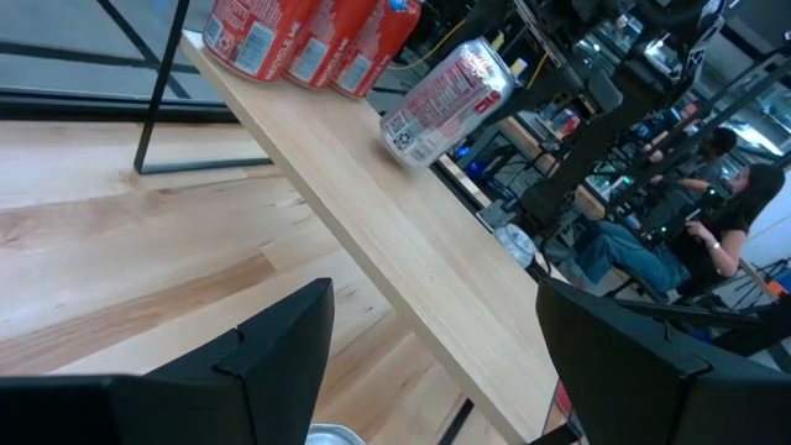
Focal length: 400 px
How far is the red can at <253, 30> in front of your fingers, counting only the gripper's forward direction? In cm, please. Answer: approximately 23.1 cm
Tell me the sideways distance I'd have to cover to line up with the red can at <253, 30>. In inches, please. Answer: left 4.7 in
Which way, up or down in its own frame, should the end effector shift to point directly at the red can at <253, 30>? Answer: up
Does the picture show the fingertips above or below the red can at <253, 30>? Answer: below
